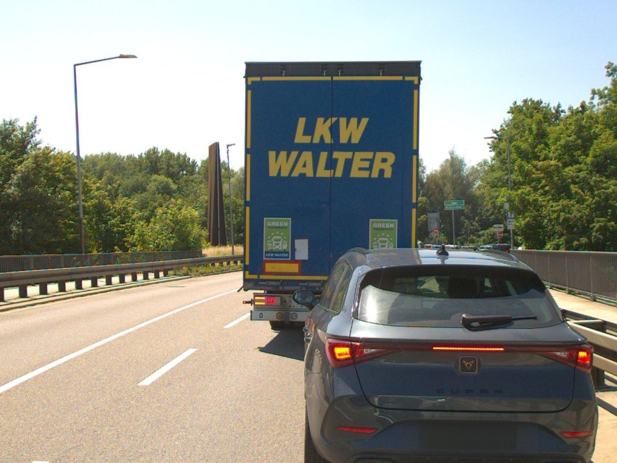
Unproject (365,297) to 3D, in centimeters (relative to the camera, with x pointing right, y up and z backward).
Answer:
(33, -36, -458)

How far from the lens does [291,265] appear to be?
38.0 feet

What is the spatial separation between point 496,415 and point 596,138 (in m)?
50.6

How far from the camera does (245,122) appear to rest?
11.6 metres

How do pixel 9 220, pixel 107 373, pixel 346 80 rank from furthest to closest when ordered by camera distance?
pixel 9 220
pixel 346 80
pixel 107 373

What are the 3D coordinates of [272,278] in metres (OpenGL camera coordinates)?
(-0.54, -0.66, -11.59)

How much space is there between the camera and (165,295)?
894 inches

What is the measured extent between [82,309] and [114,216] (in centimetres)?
2985

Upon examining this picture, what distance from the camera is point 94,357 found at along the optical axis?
414 inches

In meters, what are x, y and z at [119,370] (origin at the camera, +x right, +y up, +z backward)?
(-2.24, -1.57, -9.29)

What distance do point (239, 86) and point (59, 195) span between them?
23440mm

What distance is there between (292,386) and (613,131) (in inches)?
1864

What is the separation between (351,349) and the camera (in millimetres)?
4346

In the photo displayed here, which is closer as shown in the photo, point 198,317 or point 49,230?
point 198,317

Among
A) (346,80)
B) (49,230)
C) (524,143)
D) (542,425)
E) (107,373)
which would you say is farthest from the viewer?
(524,143)

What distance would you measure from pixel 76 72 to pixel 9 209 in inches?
270

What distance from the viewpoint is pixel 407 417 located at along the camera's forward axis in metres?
4.09

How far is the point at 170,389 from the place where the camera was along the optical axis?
7.97 meters

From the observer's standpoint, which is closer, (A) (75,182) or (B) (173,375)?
(B) (173,375)

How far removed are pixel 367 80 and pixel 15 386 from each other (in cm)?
628

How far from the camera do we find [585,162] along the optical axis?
48.6m

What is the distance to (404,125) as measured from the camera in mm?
11477

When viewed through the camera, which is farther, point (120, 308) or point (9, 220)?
point (9, 220)
